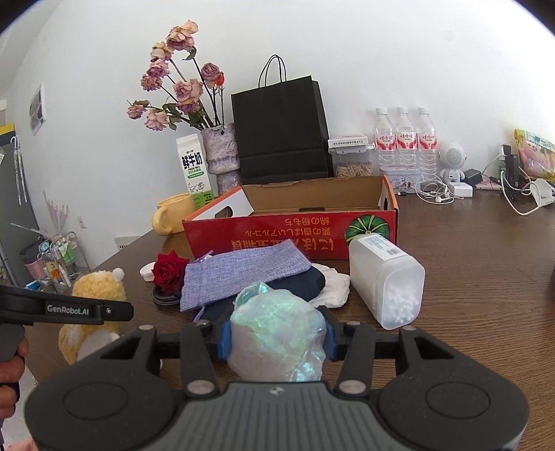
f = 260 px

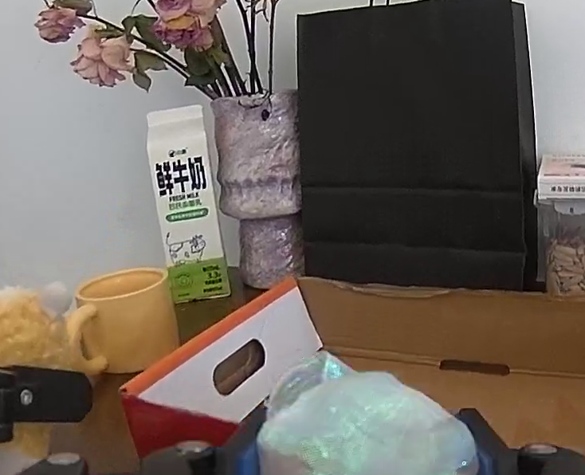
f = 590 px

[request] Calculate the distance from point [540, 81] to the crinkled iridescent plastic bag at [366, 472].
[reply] approximately 61.9 cm
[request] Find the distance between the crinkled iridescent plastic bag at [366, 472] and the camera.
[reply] approximately 10.6 cm
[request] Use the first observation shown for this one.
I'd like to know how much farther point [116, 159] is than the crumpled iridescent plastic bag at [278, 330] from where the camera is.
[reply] approximately 91.7 cm
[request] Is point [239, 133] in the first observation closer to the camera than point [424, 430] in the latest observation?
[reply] nope
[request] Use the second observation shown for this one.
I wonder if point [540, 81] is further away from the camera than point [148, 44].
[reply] nope
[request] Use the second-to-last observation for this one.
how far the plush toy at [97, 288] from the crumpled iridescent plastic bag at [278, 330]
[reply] approximately 18.2 cm
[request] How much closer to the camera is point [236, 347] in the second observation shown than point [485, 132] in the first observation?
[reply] 8.2 cm
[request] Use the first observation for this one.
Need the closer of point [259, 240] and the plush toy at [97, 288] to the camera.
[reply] the plush toy at [97, 288]
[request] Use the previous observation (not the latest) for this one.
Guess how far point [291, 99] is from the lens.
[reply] approximately 59.5 cm
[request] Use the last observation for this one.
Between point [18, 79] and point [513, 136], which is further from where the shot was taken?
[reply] point [18, 79]
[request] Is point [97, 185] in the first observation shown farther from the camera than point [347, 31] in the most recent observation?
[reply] yep
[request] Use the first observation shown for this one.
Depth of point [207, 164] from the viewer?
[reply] approximately 75.4 cm
